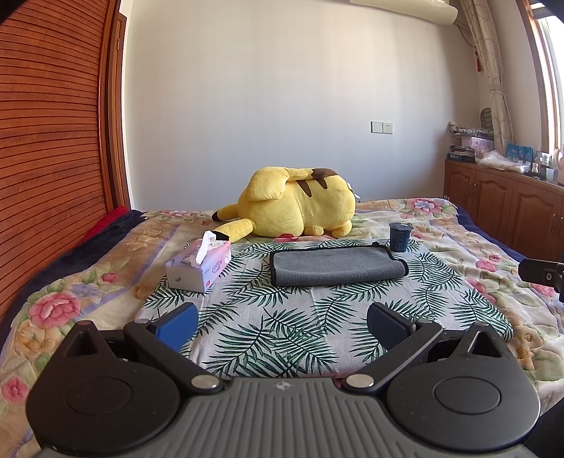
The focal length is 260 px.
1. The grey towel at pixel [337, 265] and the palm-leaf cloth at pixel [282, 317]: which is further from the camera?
the grey towel
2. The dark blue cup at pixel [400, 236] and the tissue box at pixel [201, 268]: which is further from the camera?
the dark blue cup
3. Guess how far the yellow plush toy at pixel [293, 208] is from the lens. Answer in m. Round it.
approximately 0.79 m
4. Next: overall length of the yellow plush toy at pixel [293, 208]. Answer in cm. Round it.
approximately 38 cm
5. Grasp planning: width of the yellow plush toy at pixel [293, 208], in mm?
approximately 215 mm
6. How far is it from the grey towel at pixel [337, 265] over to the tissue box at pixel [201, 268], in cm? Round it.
approximately 28 cm
